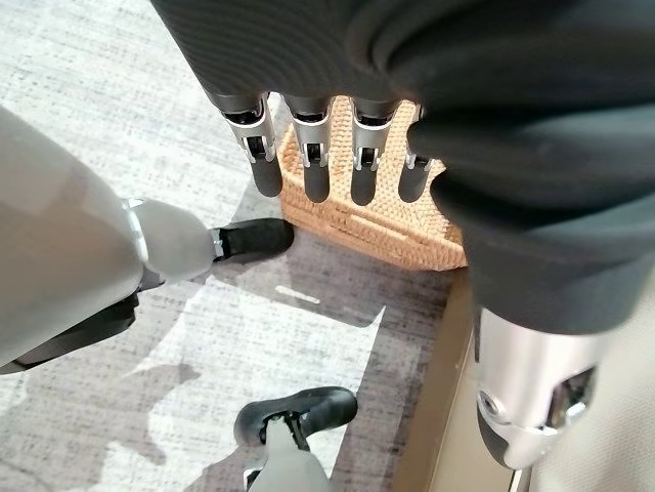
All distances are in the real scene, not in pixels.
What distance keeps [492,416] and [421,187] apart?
0.372 ft

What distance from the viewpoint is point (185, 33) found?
0.230 ft

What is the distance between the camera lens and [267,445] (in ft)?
1.374

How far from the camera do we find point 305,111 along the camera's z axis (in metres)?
0.134

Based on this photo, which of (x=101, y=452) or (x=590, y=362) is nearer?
(x=590, y=362)

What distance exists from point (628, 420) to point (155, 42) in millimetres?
788

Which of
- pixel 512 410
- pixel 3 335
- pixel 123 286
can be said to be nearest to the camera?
pixel 512 410

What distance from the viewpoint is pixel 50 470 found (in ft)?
1.540

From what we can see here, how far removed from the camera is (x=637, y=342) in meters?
0.288

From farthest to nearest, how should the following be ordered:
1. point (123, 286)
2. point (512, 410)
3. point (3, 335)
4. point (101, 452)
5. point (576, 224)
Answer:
point (101, 452)
point (123, 286)
point (3, 335)
point (512, 410)
point (576, 224)

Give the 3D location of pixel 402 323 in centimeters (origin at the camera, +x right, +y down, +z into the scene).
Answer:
(12.2, 10.6, 57.2)

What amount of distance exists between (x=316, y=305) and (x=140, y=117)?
0.419 meters

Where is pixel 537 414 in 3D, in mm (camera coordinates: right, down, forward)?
(45, 33, 71)

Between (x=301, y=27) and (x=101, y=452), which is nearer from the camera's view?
(x=301, y=27)

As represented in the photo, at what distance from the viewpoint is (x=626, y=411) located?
0.917ft

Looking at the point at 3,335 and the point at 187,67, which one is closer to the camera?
the point at 3,335

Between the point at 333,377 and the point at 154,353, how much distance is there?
11.31 inches

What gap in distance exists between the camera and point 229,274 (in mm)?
527

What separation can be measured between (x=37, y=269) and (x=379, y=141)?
153 millimetres

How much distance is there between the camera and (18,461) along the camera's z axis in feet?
1.514

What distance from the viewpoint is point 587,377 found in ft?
0.212

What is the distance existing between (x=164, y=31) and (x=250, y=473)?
73.1 cm

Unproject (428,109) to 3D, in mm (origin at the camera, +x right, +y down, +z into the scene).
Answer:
(18, -29, 61)
